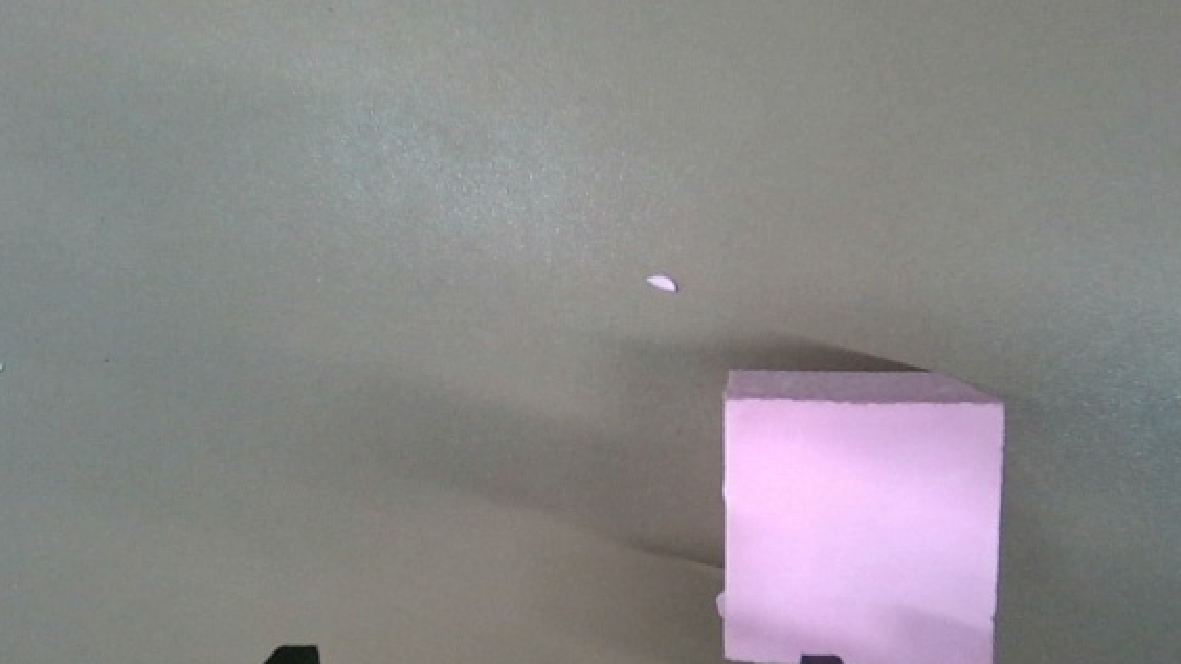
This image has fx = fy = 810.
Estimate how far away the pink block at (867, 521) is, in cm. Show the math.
Physical size ≈ 5.8 cm
Endpoints: (727, 518), (997, 524)
Size in the image = sqrt((997 - 727)^2 + (524 - 518)^2) = 270 px
Depth = focal length * physical size / size in the image = 810 * 5.8 / 270 = 17.4 cm
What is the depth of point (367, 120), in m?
0.247
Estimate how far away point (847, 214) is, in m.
0.227
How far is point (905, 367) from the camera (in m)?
0.231
